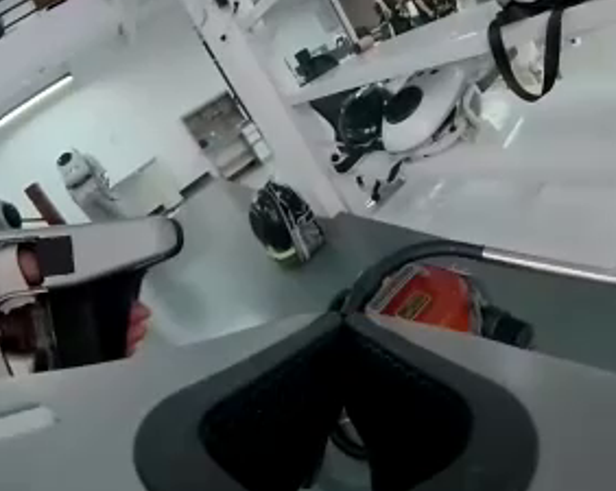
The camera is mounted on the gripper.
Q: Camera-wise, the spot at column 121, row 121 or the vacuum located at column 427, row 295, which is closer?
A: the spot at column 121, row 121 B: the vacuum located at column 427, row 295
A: B
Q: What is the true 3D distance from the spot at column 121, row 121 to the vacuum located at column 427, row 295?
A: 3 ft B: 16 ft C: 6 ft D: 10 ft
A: B
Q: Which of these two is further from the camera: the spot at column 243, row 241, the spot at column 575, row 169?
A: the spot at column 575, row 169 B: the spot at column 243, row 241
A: B
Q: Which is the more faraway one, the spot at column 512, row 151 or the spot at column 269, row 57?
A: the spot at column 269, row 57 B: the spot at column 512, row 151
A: A
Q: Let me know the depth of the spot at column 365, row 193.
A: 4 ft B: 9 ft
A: B
